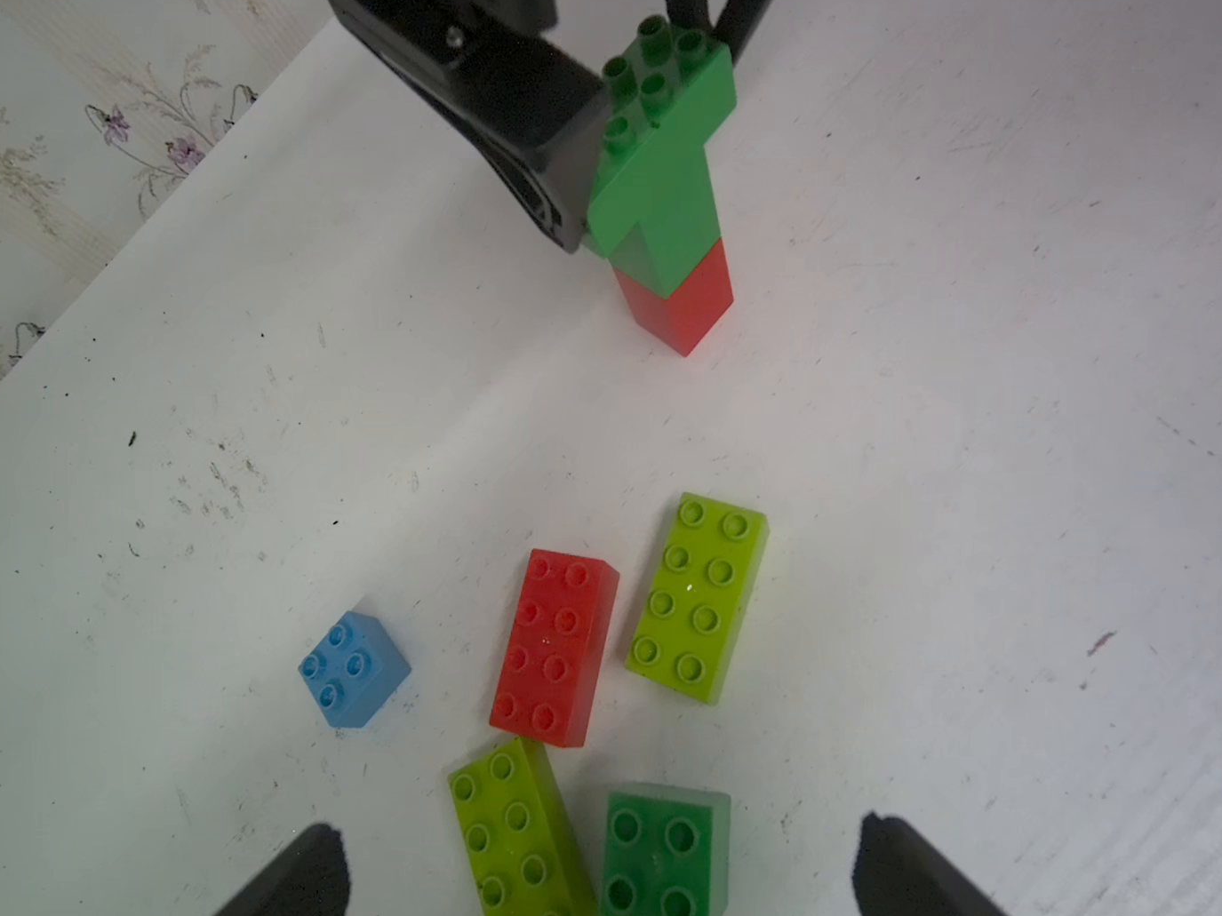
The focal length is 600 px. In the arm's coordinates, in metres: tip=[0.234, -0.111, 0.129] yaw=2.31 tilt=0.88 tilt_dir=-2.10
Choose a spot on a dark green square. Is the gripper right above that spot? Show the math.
Dark green square: pixel (665, 859)
Going straight down, the gripper lands at: (712, 808)
Offset right in the picture ≈ -0.014 m
Offset up in the picture ≈ -0.012 m
Picture right, in the arm's axes = (cos(yaw), sin(yaw)) = (cos(2.31), sin(2.31)) = (-0.674, 0.739)
Picture up, in the arm's axes = (-sin(yaw), cos(yaw)) = (-0.739, -0.674)
Move = offset right × picture right + offset up × picture up = -0.014 × (-0.674, 0.739) + (-0.012) × (-0.739, -0.674) = (0.018, -0.002) m
Goal = tip + move = (0.234, -0.111) + (0.018, -0.002) = (0.252, -0.113) m
Distance to move = √(0.018² + (-0.002)²) = 0.018 m
Lined up (within 0.02 m)? 0.018 < 0.02, so yes
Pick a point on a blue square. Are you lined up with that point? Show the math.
Blue square: pixel (353, 668)
Going straight down, the gripper lands at: (712, 808)
Offset right in the picture ≈ -0.146 m
Offset up in the picture ≈ 0.045 m
Picture right, in the arm's axes = (cos(yaw), sin(yaw)) = (cos(2.31), sin(2.31)) = (-0.674, 0.739)
Picture up, in the arm's axes = (-sin(yaw), cos(yaw)) = (-0.739, -0.674)
Move = offset right × picture right + offset up × picture up = -0.146 × (-0.674, 0.739) + 0.045 × (-0.739, -0.674) = (0.065, -0.138) m
Goal = tip + move = (0.234, -0.111) + (0.065, -0.138) = (0.299, -0.249) m
Distance to move = √(0.065² + (-0.138)²) = 0.153 m
Lined up (within 0.02 m)? 0.153 ≥ 0.02, so no
